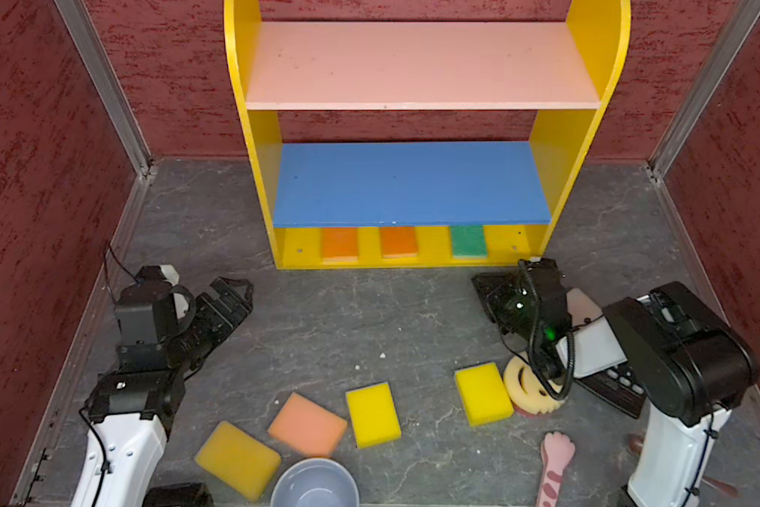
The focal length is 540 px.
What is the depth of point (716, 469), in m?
0.828
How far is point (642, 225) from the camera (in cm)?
114.2
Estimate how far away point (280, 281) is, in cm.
104.4
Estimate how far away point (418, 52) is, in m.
0.817
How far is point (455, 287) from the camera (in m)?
1.038
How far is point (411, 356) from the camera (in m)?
0.943
